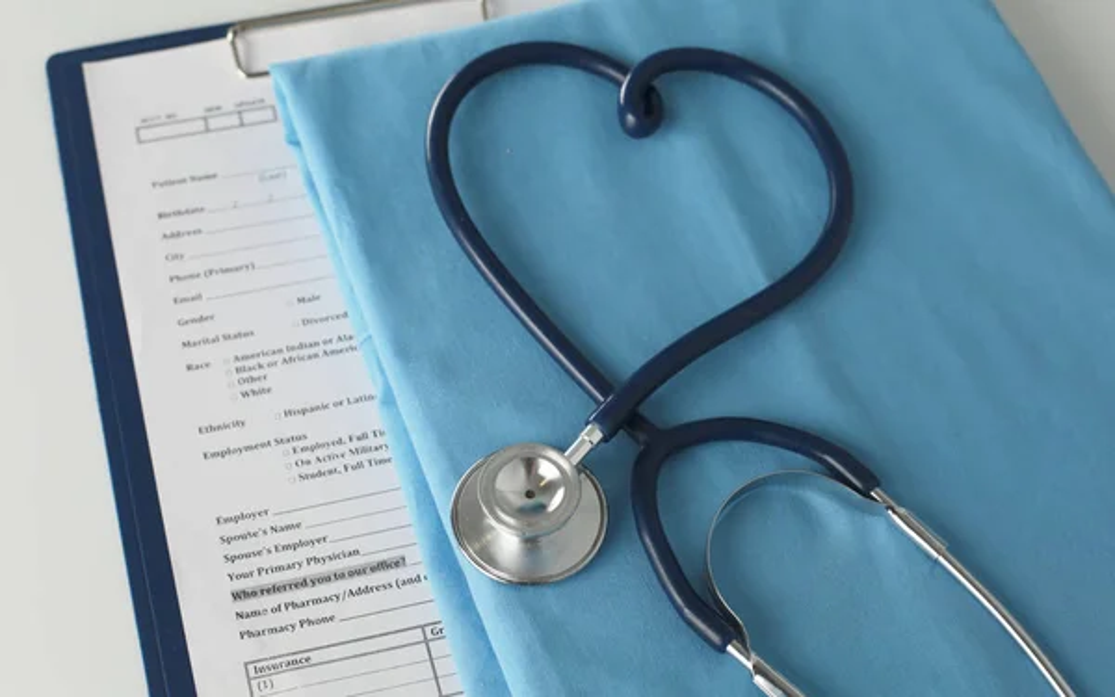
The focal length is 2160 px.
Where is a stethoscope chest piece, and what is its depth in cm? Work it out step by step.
Pixel: (528, 515)
Edge pixels: (452, 508), (606, 521)
Size in pixels = sqrt((606 - 452)^2 + (521 - 508)^2) = 155 px
Physical size ≈ 4.6 cm
Depth = focal length * physical size / size in pixels = 2160 * 4.6 / 155 = 64.1 cm
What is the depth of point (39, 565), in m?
0.688
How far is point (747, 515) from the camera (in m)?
0.657
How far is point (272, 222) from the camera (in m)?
0.757
